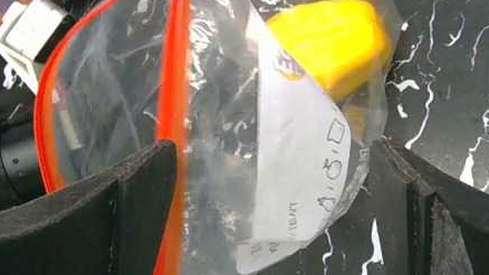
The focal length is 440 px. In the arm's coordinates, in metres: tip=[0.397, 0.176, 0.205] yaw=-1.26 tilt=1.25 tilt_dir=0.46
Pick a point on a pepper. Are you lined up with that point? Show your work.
Pepper: at (336, 38)
Where the gripper would land if it went straight down: (382, 200)
Gap right in the image ~ -0.008 m
Gap up in the image ~ 0.097 m
Image right, in the arm's axes = (cos(yaw), sin(yaw)) = (cos(-1.26), sin(-1.26)) = (0.306, -0.952)
Image up, in the arm's axes = (-sin(yaw), cos(yaw)) = (0.952, 0.306)
Move = gap right * image right + gap up * image up = -0.008 * (0.306, -0.952) + 0.097 * (0.952, 0.306) = (0.090, 0.037) m
Goal = tip + move = (0.397, 0.176) + (0.090, 0.037) = (0.487, 0.213) m
Length of the move = sqrt(0.090**2 + 0.037**2) = 0.097 m
Lined up (within 0.02 m)? 0.097 >= 0.02, so no
